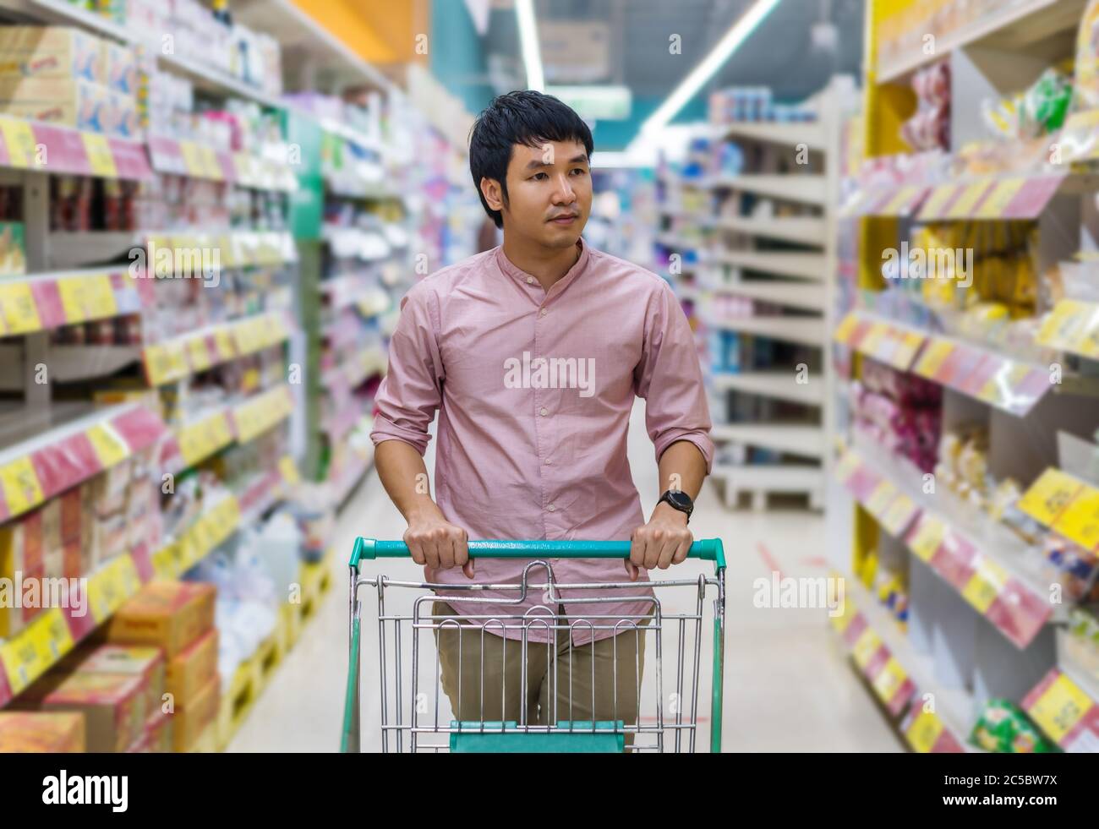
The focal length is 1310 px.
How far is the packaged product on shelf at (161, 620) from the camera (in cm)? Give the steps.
Edge pixels: (108, 622), (214, 622)
True span: about 27.5 cm
Span in pixels = 214 - 108 = 106 px
Distance = focal length * true span / span in pixels = 1310 * 27.5 / 106 = 339.9 cm
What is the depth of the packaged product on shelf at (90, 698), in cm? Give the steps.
Edge pixels: (38, 711), (143, 711)
True span: about 24.1 cm
Span in pixels = 143 - 38 = 105 px
Distance = focal length * true span / span in pixels = 1310 * 24.1 / 105 = 300.7 cm
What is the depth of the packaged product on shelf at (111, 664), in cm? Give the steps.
Edge pixels: (68, 677), (165, 677)
True span: about 24.0 cm
Span in pixels = 165 - 68 = 97 px
Distance = focal length * true span / span in pixels = 1310 * 24.0 / 97 = 324.1 cm
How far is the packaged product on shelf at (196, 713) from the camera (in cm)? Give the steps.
Edge pixels: (219, 681), (172, 749)
True span: about 21.9 cm
Span in pixels = sqrt((219 - 172)^2 + (749 - 681)^2) = 83 px
Distance = focal length * true span / span in pixels = 1310 * 21.9 / 83 = 345.7 cm
